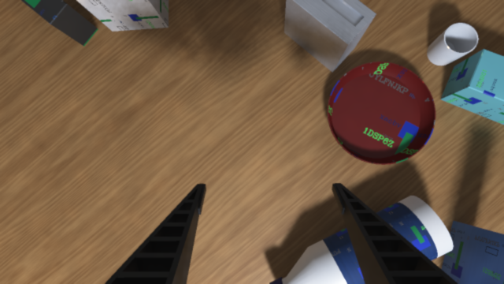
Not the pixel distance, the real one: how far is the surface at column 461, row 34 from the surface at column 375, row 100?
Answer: About 0.108 metres
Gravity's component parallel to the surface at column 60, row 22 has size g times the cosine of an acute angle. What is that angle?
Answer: About 0°
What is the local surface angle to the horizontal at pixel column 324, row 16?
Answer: About 0°
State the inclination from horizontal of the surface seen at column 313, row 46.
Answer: About 90°
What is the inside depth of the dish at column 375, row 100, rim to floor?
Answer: About 0.016 metres
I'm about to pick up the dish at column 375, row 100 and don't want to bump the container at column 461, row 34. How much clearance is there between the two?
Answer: About 0.032 metres
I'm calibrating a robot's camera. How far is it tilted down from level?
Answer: About 82°
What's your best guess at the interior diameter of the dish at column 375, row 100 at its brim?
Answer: About 0.109 metres
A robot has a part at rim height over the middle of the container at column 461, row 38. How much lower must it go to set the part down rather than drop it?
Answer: About 0.032 metres
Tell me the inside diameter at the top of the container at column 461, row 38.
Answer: About 0.030 metres
